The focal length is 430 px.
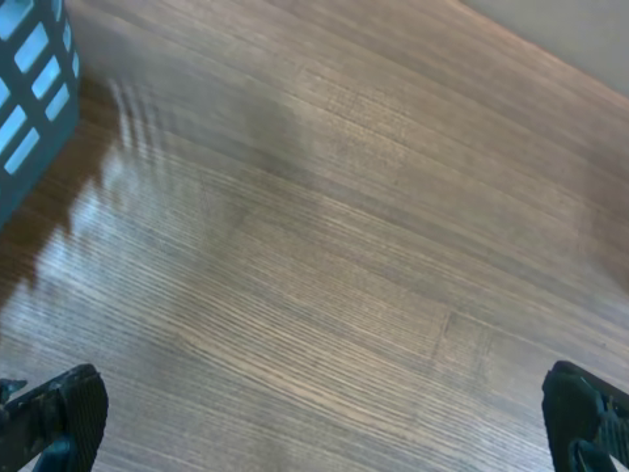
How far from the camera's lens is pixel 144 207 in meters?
0.285

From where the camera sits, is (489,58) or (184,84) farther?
(489,58)

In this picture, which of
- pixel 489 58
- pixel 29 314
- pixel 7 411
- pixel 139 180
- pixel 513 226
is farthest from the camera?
pixel 489 58

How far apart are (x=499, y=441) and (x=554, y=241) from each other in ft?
0.540

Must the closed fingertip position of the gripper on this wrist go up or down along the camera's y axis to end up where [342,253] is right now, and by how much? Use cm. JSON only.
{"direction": "up", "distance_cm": 2.1}

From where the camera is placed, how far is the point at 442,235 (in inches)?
12.79

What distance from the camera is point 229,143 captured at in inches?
12.22

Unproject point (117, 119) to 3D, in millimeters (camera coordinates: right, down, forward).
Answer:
(-137, -81, 298)

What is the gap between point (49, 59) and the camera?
21.5cm

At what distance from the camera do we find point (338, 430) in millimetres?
269

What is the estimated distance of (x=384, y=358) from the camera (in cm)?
28.9

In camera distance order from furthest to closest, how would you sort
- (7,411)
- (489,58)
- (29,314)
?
1. (489,58)
2. (29,314)
3. (7,411)

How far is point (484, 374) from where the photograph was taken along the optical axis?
0.300 meters

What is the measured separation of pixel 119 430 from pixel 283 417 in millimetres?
95

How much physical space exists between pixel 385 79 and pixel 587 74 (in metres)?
0.219

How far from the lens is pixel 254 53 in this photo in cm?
33.7

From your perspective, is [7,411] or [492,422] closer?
[7,411]

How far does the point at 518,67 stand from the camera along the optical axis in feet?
1.287

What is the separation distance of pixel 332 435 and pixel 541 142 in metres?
0.303

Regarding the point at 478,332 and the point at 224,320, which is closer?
the point at 224,320

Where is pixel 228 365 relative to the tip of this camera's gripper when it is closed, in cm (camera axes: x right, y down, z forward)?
(-5.5, 4.7, 17.2)

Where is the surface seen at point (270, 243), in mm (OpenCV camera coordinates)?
(-30, 5, 295)

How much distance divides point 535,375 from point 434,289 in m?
0.099

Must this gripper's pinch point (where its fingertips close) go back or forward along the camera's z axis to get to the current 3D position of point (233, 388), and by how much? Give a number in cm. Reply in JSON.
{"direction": "forward", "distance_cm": 16.9}

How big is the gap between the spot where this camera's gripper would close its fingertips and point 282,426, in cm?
18.9

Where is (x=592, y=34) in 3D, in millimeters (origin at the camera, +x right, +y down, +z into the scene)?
(255, -184, 378)

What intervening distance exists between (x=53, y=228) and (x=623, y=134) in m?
0.486
